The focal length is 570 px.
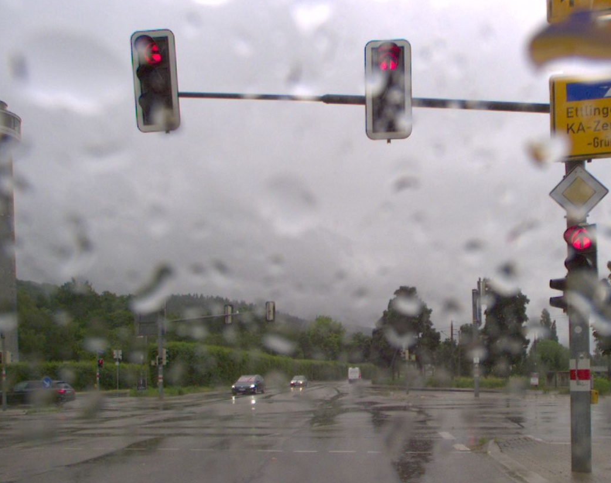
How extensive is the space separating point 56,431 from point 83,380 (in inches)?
1013

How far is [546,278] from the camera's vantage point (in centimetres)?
817

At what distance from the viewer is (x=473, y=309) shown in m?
31.5

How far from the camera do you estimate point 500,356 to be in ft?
144

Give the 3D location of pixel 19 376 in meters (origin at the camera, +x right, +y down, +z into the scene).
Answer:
(-23.26, 11.01, 47.40)

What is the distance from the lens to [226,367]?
180ft

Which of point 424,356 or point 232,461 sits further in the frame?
point 424,356

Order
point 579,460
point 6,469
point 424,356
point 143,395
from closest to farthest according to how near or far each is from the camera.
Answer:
1. point 579,460
2. point 6,469
3. point 143,395
4. point 424,356

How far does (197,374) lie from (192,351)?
2.03 meters

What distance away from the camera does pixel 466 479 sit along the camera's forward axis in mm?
7176

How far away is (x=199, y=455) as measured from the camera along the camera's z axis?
32.1ft

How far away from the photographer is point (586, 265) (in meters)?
7.57

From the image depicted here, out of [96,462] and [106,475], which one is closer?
[106,475]

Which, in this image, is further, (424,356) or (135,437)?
(424,356)

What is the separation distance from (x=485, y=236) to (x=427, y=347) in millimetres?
44745

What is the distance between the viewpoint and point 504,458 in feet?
27.8

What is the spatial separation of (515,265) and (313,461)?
4.38 meters

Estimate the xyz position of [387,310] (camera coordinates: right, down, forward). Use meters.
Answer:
(9.62, 7.81, 64.70)

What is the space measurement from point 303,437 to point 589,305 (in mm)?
7024

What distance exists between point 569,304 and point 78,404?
101 ft

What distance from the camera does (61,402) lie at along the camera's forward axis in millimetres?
26727

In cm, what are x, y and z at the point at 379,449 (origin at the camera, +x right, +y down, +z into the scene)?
(138, 378, 997)

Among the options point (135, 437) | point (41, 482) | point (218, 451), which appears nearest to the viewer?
point (41, 482)
